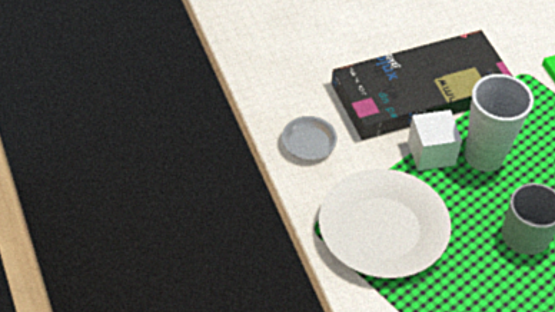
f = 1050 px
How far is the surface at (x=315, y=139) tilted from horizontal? Roughly 0 degrees.
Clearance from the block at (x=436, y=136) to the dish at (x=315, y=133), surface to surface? Roughly 83 mm.
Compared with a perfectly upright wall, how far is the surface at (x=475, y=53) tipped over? Roughly 90 degrees.
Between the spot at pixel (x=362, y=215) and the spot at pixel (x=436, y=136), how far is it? Roughly 122 mm.
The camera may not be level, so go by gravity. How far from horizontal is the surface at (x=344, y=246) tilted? Roughly 22 degrees.
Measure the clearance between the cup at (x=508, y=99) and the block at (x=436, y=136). Roughly 10 mm.
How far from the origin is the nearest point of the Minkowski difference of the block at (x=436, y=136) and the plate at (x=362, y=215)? Roughly 22 mm.
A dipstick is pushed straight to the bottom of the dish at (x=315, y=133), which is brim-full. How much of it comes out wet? Roughly 9 mm.
